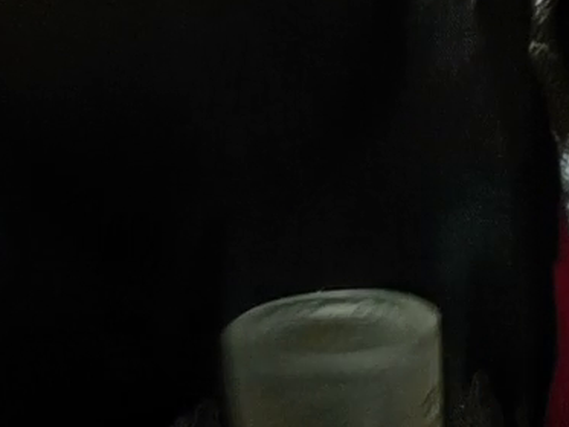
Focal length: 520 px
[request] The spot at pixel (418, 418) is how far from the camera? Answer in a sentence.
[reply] It's 3.4 inches away.
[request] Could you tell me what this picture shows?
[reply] A pale, cloudy, round-topped object stands out against a nearly black background, with a bit of red and some shiny patches along the right edge.
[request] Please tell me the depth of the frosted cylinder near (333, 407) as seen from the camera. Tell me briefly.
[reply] Roughly 3.3 inches.
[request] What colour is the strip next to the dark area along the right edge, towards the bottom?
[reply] A red or deep pink strip.
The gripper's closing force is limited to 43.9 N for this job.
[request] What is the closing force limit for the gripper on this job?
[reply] The closing force limit is 43.9 N.
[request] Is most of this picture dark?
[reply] Yes, most of the picture is very dark.
